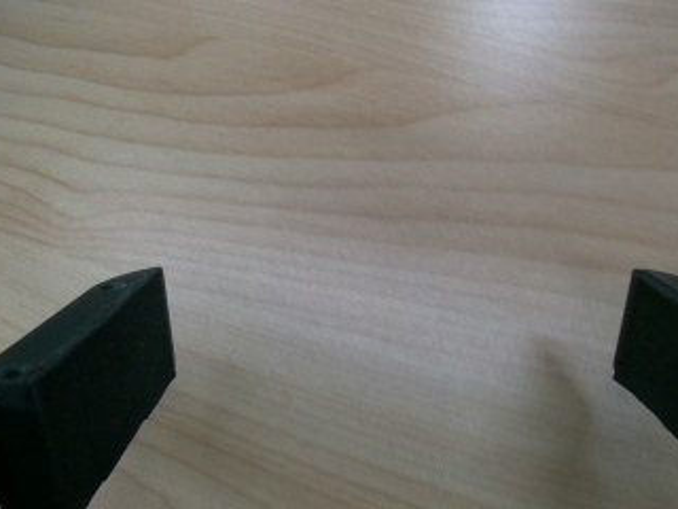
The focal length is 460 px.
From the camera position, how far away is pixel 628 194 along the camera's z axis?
0.125 m

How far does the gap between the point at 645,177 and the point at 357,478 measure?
11.2cm

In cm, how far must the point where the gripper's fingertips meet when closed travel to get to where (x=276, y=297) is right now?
2.9

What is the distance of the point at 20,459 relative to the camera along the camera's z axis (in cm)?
5.8

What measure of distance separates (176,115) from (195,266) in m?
0.052

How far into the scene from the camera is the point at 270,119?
141 mm

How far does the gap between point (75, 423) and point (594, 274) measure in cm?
11.5

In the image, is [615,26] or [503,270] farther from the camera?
[615,26]

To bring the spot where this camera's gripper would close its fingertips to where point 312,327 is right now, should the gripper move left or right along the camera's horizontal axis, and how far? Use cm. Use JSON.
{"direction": "left", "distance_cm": 1.9}

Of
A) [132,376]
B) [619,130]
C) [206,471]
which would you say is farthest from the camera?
[619,130]

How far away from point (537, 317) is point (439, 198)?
0.040 meters

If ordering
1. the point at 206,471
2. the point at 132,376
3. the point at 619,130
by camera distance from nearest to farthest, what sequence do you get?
the point at 132,376, the point at 206,471, the point at 619,130

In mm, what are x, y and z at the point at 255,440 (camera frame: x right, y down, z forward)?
(-19, 41, 103)

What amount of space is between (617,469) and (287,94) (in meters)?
0.132

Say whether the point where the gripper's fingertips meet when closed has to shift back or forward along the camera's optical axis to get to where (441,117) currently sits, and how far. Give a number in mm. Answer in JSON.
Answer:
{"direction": "forward", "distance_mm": 26}

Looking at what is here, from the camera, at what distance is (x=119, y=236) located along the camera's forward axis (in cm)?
12.5

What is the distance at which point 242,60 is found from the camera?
0.151 m

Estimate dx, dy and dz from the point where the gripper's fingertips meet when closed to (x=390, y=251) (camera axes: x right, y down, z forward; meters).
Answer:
(0.001, -0.007, 0.008)

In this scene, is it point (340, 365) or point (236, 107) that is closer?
point (340, 365)

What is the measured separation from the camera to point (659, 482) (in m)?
0.095

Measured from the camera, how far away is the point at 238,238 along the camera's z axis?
0.124m

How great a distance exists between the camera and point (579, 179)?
0.418 feet

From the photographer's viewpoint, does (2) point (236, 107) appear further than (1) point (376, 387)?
Yes

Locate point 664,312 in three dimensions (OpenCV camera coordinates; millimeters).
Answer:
(54, 10, 74)

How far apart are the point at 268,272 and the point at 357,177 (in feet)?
0.121

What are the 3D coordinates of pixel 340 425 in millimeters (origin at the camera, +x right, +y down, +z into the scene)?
(0, 38, 103)

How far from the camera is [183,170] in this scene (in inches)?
5.26
